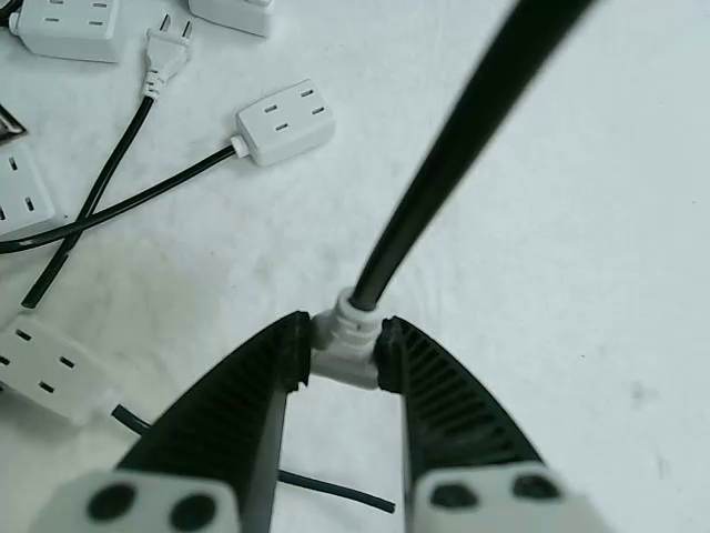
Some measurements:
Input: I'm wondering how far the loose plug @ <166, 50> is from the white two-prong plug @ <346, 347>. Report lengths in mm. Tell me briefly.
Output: The distance from the white two-prong plug @ <346, 347> to the loose plug @ <166, 50> is 221 mm.
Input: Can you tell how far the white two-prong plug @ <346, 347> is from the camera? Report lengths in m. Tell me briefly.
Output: The camera sees the white two-prong plug @ <346, 347> at a depth of 0.125 m.
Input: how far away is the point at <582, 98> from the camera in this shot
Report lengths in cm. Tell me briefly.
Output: Measured from the camera, the point at <582, 98> is 31.9 cm away.
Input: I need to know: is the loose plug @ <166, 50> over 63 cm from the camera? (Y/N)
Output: N
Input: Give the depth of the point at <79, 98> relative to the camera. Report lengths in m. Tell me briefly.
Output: The depth of the point at <79, 98> is 0.269 m.
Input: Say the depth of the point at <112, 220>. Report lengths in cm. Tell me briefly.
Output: From the viewpoint of this photo, the point at <112, 220> is 25.3 cm away.
